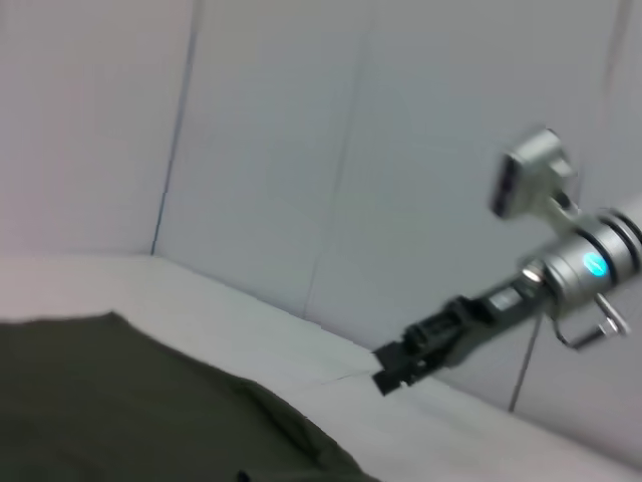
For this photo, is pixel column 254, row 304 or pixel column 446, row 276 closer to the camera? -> pixel column 446, row 276
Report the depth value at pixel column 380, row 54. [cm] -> 99.2
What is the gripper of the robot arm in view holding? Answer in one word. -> Nothing
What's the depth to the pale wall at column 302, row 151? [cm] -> 107.8
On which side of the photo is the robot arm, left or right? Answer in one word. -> Right
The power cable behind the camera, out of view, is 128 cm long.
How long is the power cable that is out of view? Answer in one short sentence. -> The power cable is 128 cm long.
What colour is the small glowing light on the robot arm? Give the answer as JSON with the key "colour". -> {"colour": "blue"}
